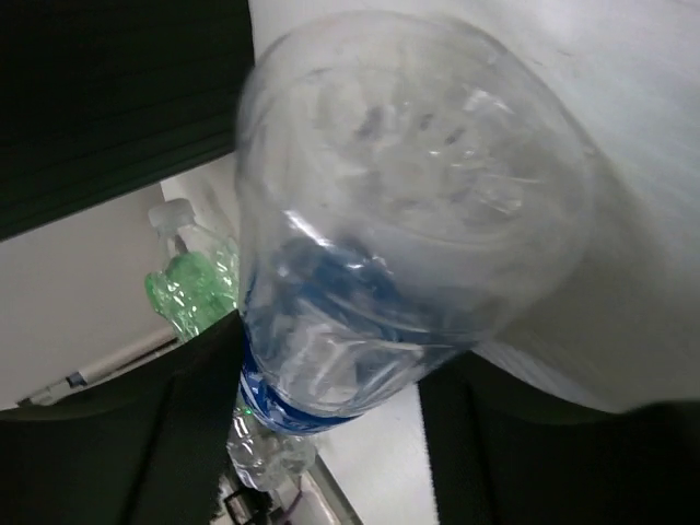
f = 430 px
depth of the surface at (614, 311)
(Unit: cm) 9.4
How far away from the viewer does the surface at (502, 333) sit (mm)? 126
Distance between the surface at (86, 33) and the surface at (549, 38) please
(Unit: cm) 14.5
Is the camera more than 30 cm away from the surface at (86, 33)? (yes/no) no
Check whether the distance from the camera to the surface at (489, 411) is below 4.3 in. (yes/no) yes
